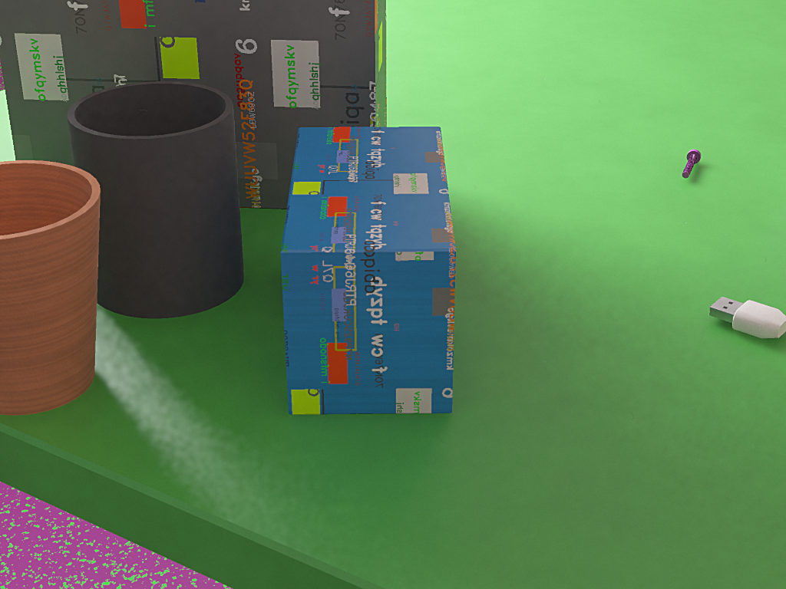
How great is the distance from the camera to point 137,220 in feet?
1.790

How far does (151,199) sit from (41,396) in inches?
3.77

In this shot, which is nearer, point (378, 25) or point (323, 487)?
point (323, 487)

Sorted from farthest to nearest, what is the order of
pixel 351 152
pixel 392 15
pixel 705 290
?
pixel 392 15
pixel 705 290
pixel 351 152

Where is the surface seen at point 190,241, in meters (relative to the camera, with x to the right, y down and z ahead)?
(-0.087, -0.023, 0.555)

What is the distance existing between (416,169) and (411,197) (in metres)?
0.028

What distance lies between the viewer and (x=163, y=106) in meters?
0.592

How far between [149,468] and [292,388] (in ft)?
0.203

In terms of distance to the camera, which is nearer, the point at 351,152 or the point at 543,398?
the point at 543,398

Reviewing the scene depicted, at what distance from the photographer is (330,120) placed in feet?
2.105

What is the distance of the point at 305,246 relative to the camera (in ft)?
1.541

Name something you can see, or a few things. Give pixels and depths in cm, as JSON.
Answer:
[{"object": "mug", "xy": [162, 195], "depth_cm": 54.1}, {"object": "bolt", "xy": [691, 160], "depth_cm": 70.9}]

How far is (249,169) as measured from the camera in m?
0.658

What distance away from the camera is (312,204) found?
50.2cm

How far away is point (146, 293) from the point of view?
0.562m

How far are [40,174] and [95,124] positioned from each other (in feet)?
0.226

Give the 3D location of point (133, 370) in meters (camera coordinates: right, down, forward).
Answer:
(-0.106, 0.031, 0.530)

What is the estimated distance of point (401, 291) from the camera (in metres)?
0.475
